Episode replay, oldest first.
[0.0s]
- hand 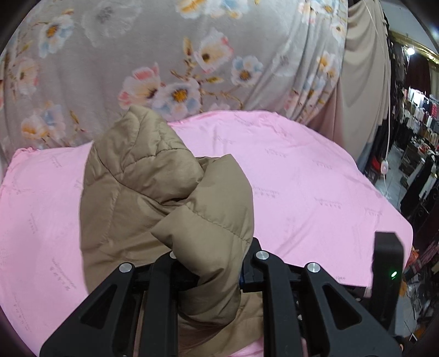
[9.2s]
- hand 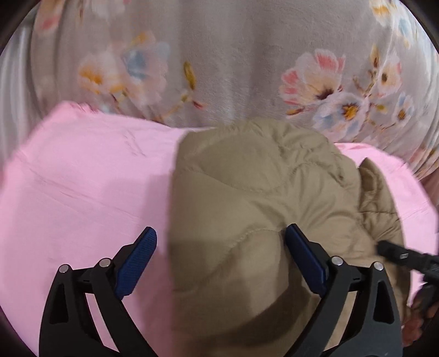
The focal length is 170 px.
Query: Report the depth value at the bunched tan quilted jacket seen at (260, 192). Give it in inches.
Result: About 4.8 inches
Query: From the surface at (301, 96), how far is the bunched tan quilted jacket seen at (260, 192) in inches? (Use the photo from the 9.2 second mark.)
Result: About 14.5 inches
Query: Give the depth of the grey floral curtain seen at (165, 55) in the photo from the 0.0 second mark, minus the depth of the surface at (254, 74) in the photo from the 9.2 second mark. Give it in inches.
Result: 5.9 inches
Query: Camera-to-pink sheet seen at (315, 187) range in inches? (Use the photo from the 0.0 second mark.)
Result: About 18.4 inches
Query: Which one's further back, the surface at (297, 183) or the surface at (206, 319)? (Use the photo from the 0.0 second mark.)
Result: The surface at (297, 183)
